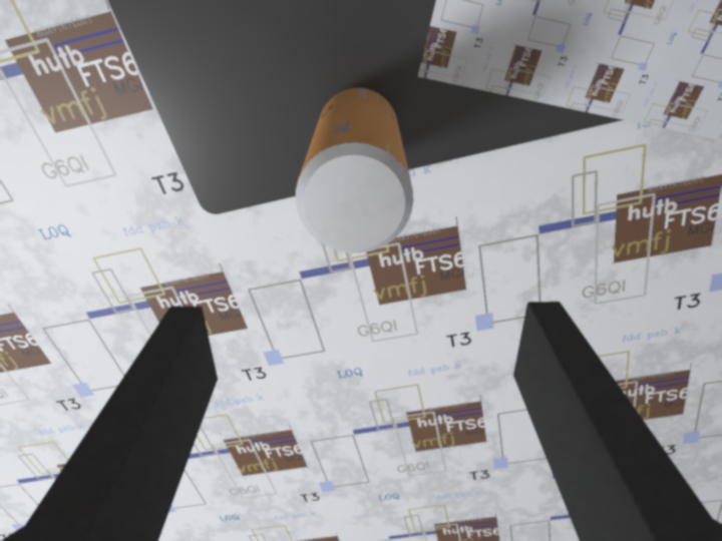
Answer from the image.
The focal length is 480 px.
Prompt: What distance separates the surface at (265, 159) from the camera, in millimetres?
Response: 339

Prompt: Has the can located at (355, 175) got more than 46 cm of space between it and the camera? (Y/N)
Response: N.

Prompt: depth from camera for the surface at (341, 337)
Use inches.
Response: 17

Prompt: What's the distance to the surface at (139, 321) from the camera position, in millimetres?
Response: 416

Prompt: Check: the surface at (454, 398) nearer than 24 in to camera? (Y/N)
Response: Y.

